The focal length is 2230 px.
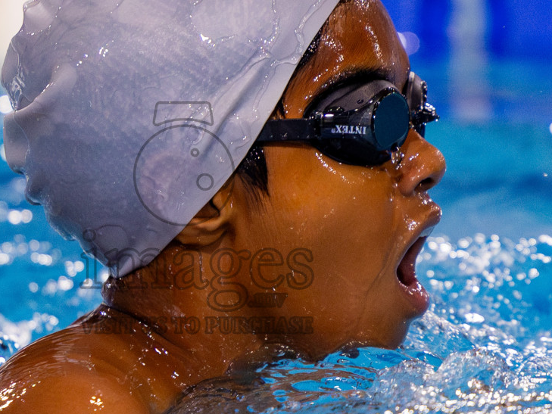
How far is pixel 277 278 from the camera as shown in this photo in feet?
11.6

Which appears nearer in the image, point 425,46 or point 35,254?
point 35,254

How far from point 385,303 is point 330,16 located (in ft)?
1.68

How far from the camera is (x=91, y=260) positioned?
6480 millimetres

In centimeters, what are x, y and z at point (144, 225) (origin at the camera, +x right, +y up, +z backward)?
(-21, -3, -359)

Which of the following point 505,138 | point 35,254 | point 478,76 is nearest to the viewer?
point 35,254

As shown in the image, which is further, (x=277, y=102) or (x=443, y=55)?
(x=443, y=55)

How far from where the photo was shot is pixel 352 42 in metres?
3.57

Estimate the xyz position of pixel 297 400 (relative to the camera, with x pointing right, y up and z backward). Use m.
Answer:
(0.03, -0.32, -3.64)

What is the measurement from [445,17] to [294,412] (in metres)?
12.2

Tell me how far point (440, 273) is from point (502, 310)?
498 millimetres

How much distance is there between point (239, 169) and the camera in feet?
11.6

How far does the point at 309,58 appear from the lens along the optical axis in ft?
11.7

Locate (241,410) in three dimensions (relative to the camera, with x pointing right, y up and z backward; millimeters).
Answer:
(-55, -323, -3536)

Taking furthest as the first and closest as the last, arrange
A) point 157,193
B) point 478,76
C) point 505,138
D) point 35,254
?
1. point 478,76
2. point 505,138
3. point 35,254
4. point 157,193

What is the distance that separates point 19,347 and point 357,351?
1802 millimetres

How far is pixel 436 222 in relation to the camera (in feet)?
12.5

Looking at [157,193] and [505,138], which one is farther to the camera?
[505,138]

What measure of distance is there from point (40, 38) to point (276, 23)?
40 cm

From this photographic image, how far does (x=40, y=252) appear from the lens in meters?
7.19

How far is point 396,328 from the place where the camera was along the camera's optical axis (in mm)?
3835

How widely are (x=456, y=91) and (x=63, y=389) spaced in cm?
978

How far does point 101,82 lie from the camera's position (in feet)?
11.3
